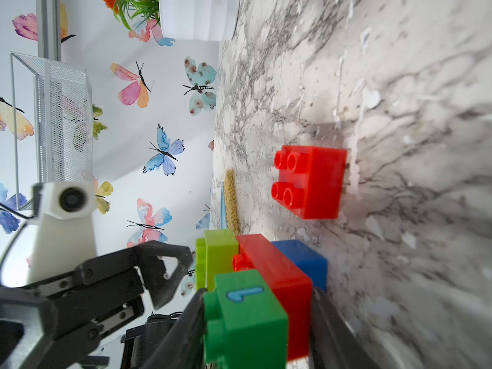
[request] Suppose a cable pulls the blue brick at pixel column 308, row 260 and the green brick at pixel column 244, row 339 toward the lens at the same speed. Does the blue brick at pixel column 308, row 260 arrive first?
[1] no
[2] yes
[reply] 1
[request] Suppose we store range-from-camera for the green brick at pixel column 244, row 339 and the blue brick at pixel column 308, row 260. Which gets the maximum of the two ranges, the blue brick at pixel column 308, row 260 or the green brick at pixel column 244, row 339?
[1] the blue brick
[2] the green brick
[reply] 1
